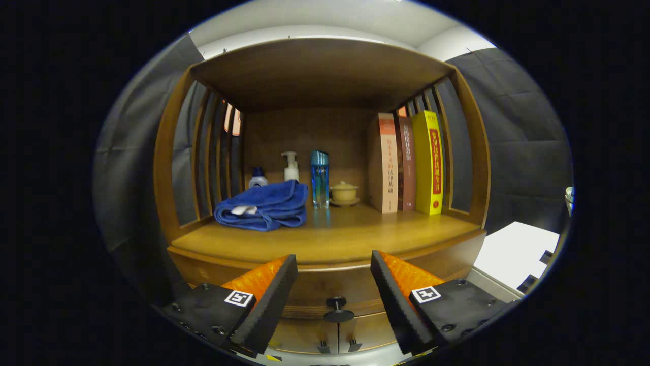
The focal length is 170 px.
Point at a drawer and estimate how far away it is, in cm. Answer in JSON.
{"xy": [333, 290], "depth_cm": 16.6}
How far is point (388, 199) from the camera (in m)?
0.38
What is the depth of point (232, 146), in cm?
42.4
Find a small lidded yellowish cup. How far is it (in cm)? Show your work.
Pixel: (344, 192)
Opposite edges: (331, 193), (356, 193)
Apparent span = 356 - 331 = 25 px
True span ≈ 7.0 cm
Distance = focal length · true span / apparent span = 170 · 7.0 / 25 = 47.6 cm
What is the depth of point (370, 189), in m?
0.52
